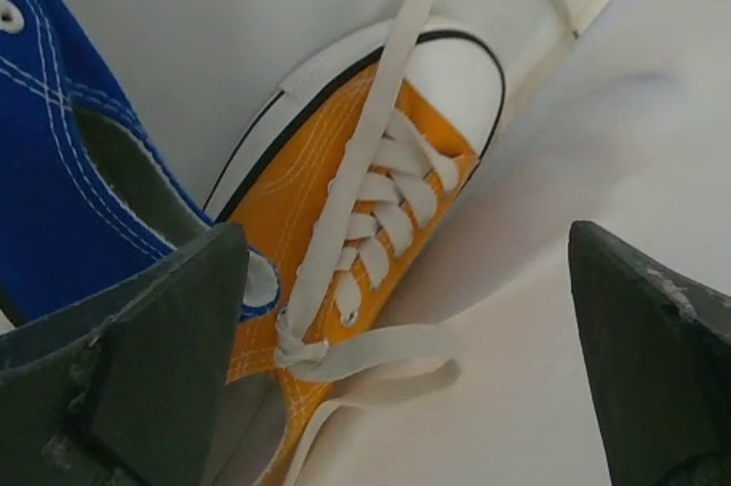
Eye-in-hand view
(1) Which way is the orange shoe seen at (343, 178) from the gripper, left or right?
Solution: I'm going with left.
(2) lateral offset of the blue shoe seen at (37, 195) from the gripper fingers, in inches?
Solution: Something like 3.4 inches left.
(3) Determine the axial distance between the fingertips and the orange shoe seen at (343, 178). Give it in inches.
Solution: 2.5 inches or so.
